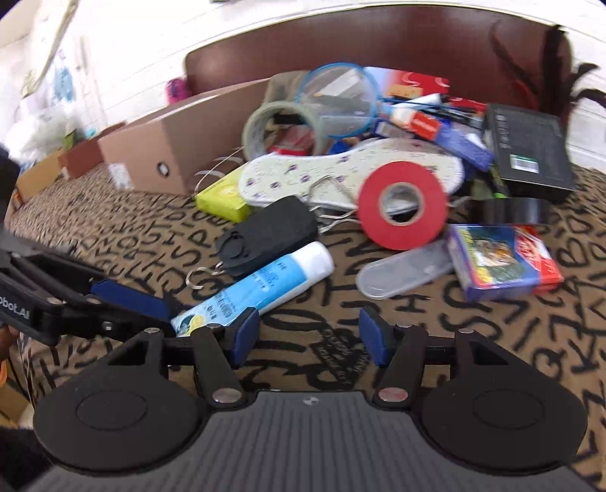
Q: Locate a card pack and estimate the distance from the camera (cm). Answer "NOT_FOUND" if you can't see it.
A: (500,261), 16.8 centimetres
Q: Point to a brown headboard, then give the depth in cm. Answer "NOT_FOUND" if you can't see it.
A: (379,38), 37.4 centimetres
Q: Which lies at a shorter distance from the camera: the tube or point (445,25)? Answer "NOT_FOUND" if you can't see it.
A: tube
